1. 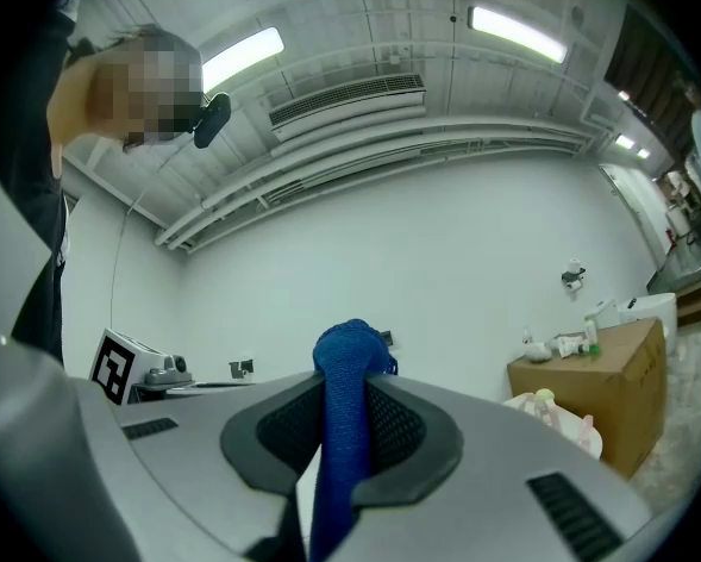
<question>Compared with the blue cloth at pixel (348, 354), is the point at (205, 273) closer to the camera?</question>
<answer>no</answer>
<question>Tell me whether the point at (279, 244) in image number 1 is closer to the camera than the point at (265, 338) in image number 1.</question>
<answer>no</answer>
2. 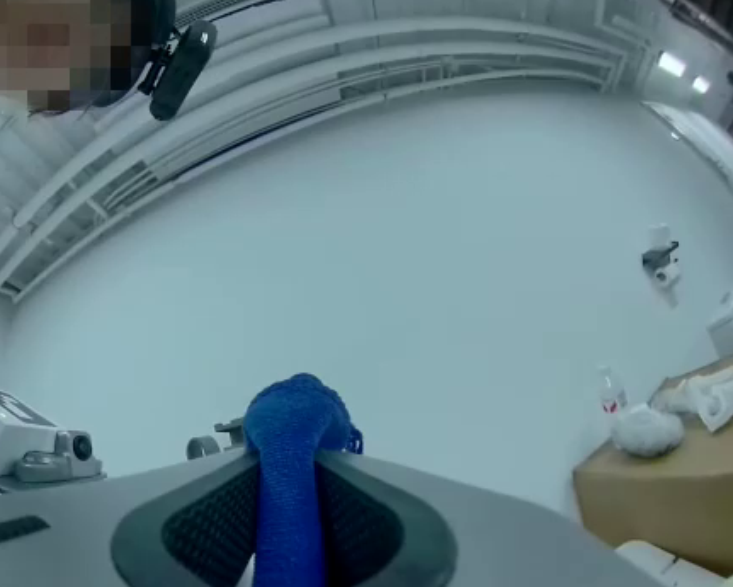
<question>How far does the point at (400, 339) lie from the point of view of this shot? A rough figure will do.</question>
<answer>about 0.8 m</answer>
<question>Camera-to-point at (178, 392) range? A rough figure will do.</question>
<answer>about 0.7 m</answer>
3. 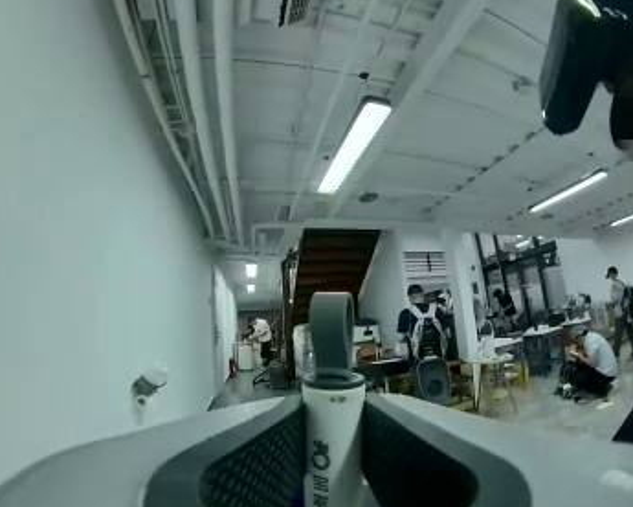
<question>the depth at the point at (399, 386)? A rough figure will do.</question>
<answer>about 3.3 m</answer>
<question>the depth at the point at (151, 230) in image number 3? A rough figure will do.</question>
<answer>about 1.7 m</answer>
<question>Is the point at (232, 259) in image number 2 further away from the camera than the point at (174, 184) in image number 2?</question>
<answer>no</answer>
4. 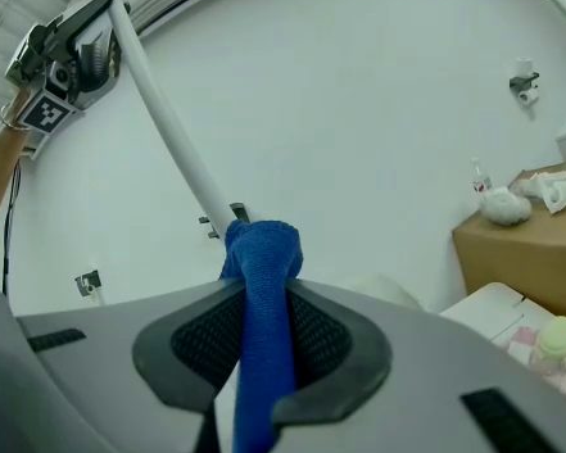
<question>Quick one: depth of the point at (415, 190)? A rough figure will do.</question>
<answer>about 0.7 m</answer>
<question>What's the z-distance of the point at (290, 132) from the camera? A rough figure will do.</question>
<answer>about 0.7 m</answer>
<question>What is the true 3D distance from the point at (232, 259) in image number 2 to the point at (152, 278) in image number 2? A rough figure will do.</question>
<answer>about 0.5 m</answer>
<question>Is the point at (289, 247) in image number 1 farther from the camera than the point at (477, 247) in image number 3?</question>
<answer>no</answer>
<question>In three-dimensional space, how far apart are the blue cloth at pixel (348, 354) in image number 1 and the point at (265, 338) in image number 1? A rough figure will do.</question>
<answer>about 1.5 m</answer>
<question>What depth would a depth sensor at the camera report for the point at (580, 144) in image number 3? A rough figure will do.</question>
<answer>about 2.3 m</answer>
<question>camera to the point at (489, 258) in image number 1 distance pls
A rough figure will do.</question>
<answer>about 1.2 m</answer>
